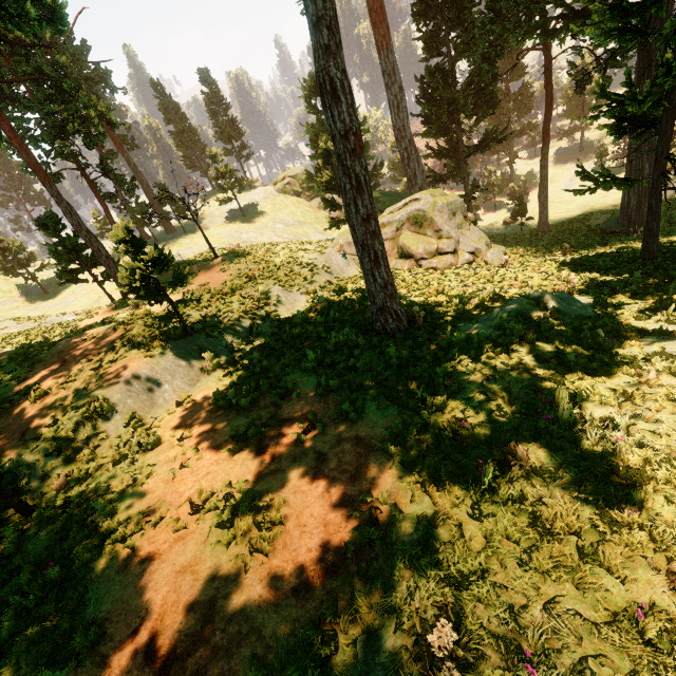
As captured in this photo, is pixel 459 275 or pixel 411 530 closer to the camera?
pixel 411 530

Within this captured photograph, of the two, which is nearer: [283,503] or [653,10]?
[283,503]

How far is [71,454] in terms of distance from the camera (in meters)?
7.76

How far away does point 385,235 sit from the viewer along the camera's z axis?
19359 mm

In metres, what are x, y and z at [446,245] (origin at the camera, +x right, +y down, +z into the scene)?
(5.41, -4.62, 16.89)

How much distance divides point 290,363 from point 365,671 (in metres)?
6.87

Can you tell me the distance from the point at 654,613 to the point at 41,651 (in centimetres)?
676

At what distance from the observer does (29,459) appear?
24.7 feet

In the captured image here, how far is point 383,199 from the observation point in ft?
93.0

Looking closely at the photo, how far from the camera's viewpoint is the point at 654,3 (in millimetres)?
9305

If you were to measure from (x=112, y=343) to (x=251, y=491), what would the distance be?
813cm

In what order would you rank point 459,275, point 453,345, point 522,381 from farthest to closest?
point 459,275, point 453,345, point 522,381

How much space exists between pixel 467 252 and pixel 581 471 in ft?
48.2

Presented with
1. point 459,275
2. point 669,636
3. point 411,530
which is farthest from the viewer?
point 459,275

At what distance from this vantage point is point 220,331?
11.1 meters

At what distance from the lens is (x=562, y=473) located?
14.0 ft

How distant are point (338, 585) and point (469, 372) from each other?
4.29m

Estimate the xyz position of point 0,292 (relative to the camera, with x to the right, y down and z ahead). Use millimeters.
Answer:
(-41248, -5616, 41312)

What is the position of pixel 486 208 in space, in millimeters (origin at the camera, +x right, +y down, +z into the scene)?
(23504, -20492, 53531)

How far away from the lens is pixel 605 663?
263 centimetres

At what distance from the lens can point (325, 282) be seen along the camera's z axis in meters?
16.4

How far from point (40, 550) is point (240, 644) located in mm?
4308

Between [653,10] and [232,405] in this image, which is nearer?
[232,405]
